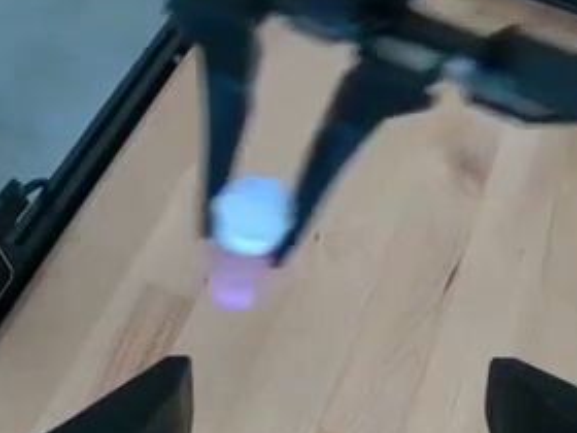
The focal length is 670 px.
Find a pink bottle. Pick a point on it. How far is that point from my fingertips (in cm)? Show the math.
Where the fingertips would meet: pixel (342, 395), depth ≈ 10.9 cm
Pink bottle: pixel (252, 205), depth ≈ 22.8 cm
Ahead = object depth − fingertip depth = 22.8 − 10.9 = 11.9 cm
Right of the fingertips ≈ -1.9 cm
Down from the fingertips ≈ -4.4 cm
Straight-line distance = √(ahead² + right² + down²) = √(11.9² + (-1.9)² + (-4.4)²) = 12.8 cm
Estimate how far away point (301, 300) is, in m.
0.411
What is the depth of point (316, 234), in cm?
43.5
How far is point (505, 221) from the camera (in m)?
0.450
